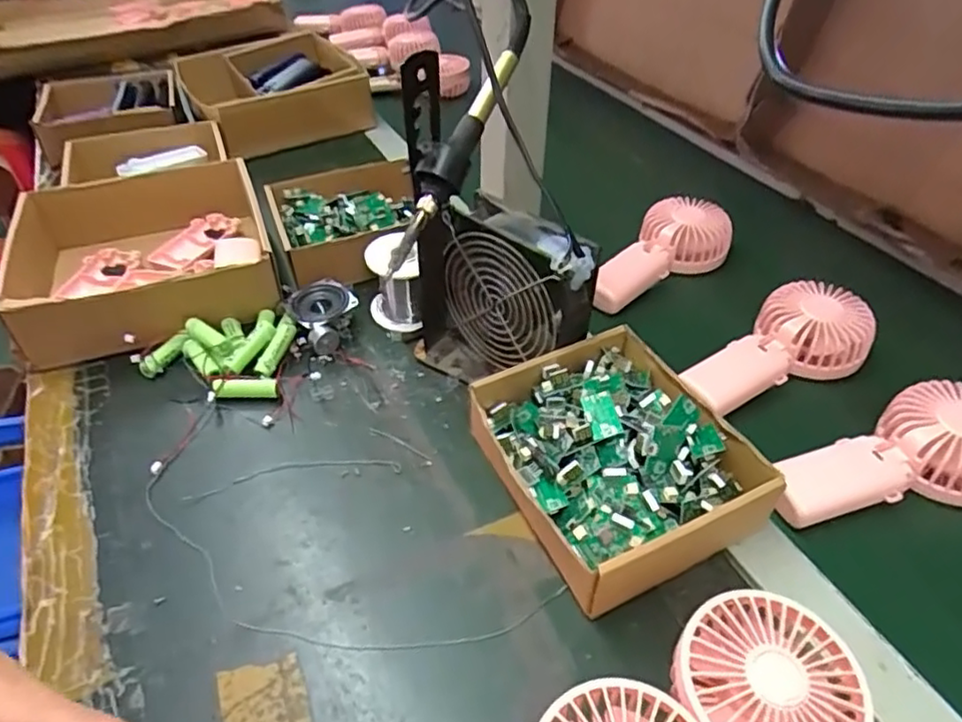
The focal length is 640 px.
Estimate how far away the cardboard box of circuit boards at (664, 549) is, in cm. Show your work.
Edge pixels: (558, 349), (692, 567)
Actual size ≈ 17.1 cm
Size in pixels = √((692 − 558)² + (567 − 349)²) = 256 px
Distance from the camera = focal length × actual size / size in pixels = 640 × 17.1 / 256 = 42.8 cm
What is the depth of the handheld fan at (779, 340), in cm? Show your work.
Edge pixels: (717, 416), (855, 294)
Actual size ≈ 14.9 cm
Size in pixels = √((855 − 717)² + (416 − 294)²) = 184 px
Distance from the camera = focal length × actual size / size in pixels = 640 × 14.9 / 184 = 51.8 cm
